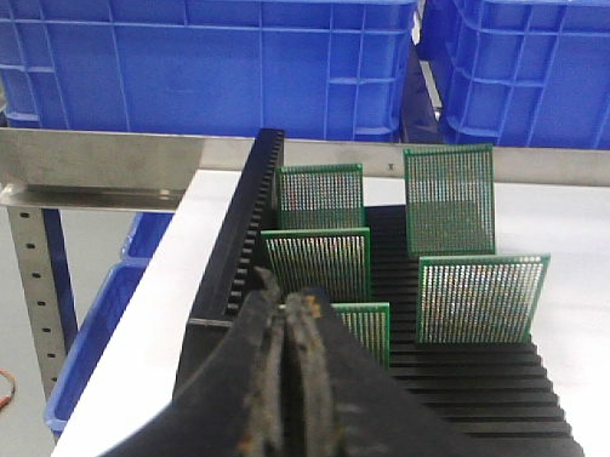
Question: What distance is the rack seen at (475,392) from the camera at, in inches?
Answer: 12.2

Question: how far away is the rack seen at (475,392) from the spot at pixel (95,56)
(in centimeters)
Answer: 45.1

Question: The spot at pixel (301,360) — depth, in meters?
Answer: 0.103

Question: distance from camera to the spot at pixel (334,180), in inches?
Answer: 16.0

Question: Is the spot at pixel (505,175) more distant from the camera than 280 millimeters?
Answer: yes

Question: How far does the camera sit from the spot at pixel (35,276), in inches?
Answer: 33.5

